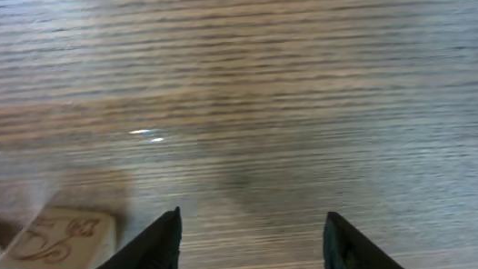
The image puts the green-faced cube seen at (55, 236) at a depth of 0.11 metres.
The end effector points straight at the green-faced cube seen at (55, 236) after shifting 0.08 metres left and 0.02 metres down.
